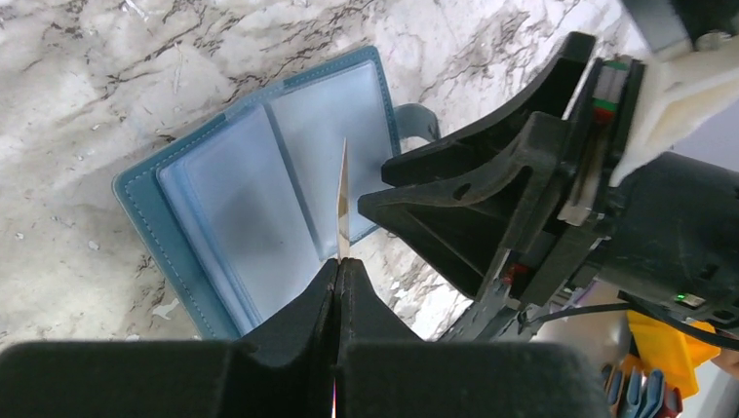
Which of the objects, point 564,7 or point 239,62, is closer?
point 239,62

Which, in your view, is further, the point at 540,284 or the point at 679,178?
the point at 540,284

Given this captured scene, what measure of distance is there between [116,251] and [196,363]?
0.167 m

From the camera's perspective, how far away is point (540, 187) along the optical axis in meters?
0.135

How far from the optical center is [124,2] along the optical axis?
0.507 ft

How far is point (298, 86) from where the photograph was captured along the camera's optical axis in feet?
0.676

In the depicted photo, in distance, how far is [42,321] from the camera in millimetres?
160

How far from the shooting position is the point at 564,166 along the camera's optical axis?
0.412 feet

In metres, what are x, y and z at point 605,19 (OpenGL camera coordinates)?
(0.233, 0.187, -0.419)

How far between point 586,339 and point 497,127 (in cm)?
55.2

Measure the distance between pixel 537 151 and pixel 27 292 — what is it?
0.188 metres

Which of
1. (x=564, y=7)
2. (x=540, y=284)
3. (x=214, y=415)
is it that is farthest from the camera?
(x=564, y=7)

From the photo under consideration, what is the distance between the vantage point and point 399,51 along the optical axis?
0.249 meters

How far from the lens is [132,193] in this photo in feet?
0.465

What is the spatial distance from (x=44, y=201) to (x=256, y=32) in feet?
0.362

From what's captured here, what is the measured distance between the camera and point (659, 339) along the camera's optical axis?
0.690 metres

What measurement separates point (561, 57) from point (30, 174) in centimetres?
19.5

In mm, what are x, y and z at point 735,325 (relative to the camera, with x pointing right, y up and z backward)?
(127, -40, -146)

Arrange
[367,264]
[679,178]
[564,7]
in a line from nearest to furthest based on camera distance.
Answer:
1. [679,178]
2. [367,264]
3. [564,7]

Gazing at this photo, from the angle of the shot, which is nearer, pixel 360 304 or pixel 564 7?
pixel 360 304

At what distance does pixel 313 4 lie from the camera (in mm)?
206

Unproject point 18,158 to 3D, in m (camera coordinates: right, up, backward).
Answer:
(-0.123, 0.018, -0.144)

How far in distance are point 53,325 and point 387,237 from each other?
0.604 ft
